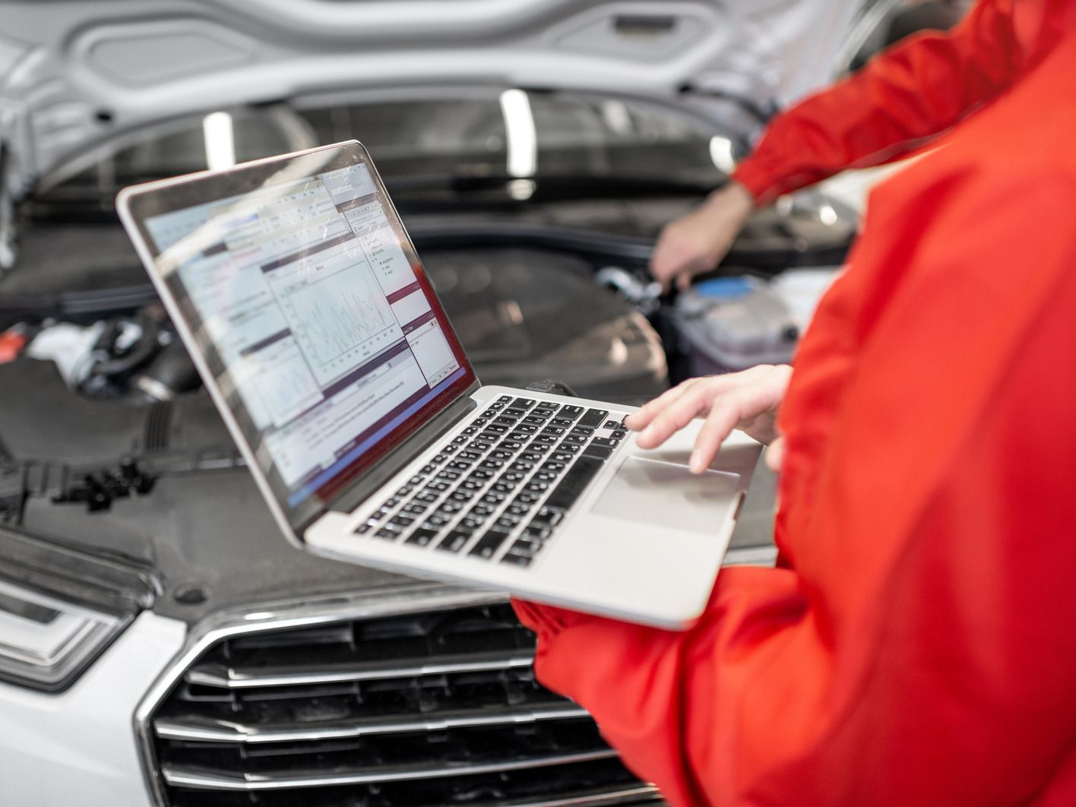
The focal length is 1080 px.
Of the laptop keyboard located at [500, 480] and the engine hose located at [135, 349], nearest the camera position is the laptop keyboard.
For point [140, 423] versus point [1073, 259], closer to the camera is point [1073, 259].
Along the camera's viewing axis, point [632, 665] is 0.543m out.
Measured from the camera, point [1075, 524] is 0.440m away.
Taking depth into account, the engine hose located at [135, 349] and the laptop keyboard located at [500, 480] are 0.578m apart.
As the crow flies, point [1073, 259] to point [632, 665] is 0.272m.
